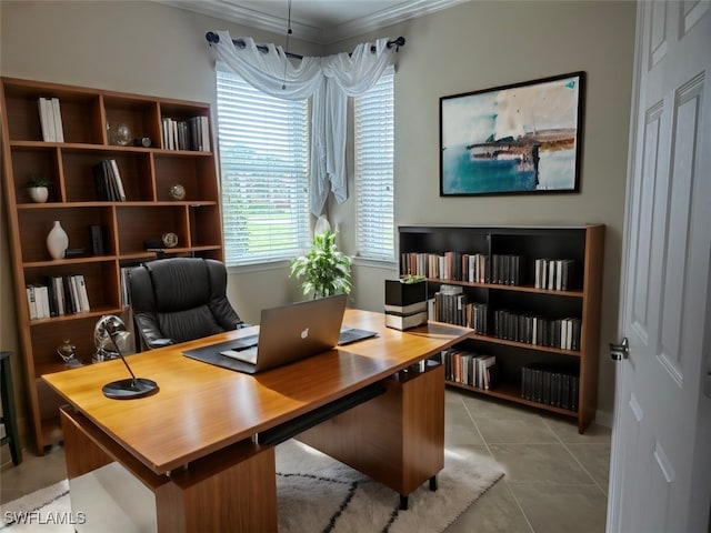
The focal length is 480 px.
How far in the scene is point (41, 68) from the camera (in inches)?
115

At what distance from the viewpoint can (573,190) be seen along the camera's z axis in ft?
10.1

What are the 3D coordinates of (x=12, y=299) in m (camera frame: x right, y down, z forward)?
(-2.07, 0.20, 2.93)

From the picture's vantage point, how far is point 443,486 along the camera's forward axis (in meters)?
2.39

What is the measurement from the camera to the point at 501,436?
2.92m

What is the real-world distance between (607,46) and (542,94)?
0.43 m

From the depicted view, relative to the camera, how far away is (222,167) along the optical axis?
3.90 metres

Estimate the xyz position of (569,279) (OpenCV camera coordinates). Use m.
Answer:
(1.33, 0.08, 3.01)

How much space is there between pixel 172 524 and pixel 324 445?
123 centimetres

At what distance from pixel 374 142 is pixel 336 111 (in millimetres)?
445

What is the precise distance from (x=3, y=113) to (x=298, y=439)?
241 cm

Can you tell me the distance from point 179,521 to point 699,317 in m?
1.41

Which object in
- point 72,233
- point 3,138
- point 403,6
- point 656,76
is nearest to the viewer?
point 656,76

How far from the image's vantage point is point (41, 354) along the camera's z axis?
3064mm

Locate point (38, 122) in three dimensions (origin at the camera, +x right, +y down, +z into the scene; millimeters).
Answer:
(-1944, -882, 2967)

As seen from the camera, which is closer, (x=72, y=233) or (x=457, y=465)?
(x=457, y=465)

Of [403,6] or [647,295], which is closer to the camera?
[647,295]

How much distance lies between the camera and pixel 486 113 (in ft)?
11.2

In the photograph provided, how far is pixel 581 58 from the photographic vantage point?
297 centimetres

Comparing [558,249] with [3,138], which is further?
[558,249]

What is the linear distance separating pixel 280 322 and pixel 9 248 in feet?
6.97

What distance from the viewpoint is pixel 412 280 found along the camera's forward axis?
2445 mm

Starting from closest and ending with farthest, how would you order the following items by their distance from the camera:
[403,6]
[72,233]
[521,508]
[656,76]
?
[656,76], [521,508], [72,233], [403,6]
